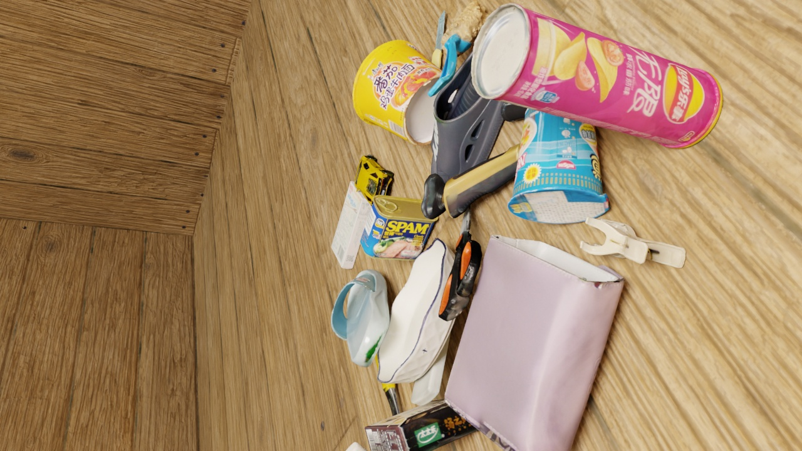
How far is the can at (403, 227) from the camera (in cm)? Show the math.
Edge pixels: (364, 227), (433, 227)
Physical size parallel to the image plane ≈ 10.6 cm
Size in pixels = 433 − 364 = 69 px
Focal length ≈ 570 px
Distance from the camera = focal length × physical size ÷ size in pixels = 570 × 10.6 ÷ 69 = 87.6 cm
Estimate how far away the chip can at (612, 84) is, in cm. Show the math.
Edge pixels: (474, 43), (722, 107)
Physical size parallel to the image plane ≈ 20.6 cm
Size in pixels = √((722 − 474)² + (107 − 43)²) = 256 px
Distance from the camera = focal length × physical size ÷ size in pixels = 570 × 20.6 ÷ 256 = 45.9 cm
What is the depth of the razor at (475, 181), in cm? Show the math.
Edge pixels: (421, 204), (516, 170)
Physical size parallel to the image plane ≈ 12.8 cm
Size in pixels = √((516 − 421)² + (204 − 170)²) = 101 px
Distance from the camera = focal length × physical size ÷ size in pixels = 570 × 12.8 ÷ 101 = 72.2 cm
